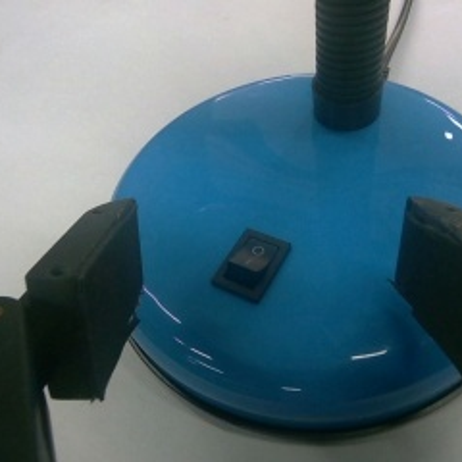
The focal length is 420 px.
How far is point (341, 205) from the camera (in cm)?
12.9
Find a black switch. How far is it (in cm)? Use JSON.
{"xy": [251, 264], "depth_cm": 11.8}
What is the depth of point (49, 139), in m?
0.212
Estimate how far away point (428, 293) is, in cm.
8.7
